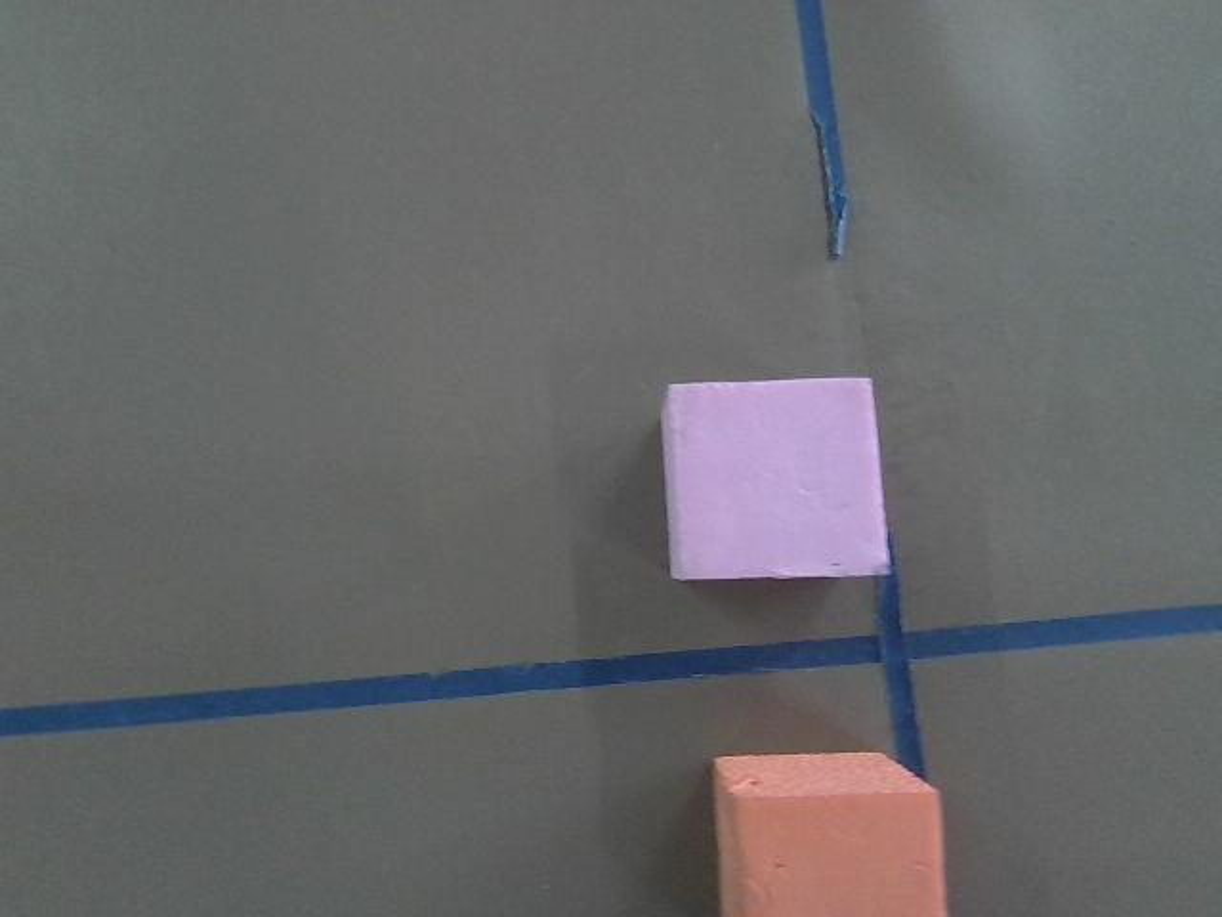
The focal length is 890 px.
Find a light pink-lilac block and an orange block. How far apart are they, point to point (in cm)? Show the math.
Light pink-lilac block: at (774, 478), depth ≈ 26.8 cm
Orange block: at (825, 835), depth ≈ 25.0 cm
Offset across the image ≈ 10.1 cm
Depth offset = 26.8 − 25.0 = 1.8 cm
Straight-line distance = √(offset across the image² + depth offset²) = √(10.1² + 1.8²) = 10.3 cm
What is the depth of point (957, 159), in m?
0.340
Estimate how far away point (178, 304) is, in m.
0.340
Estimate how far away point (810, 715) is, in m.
0.317
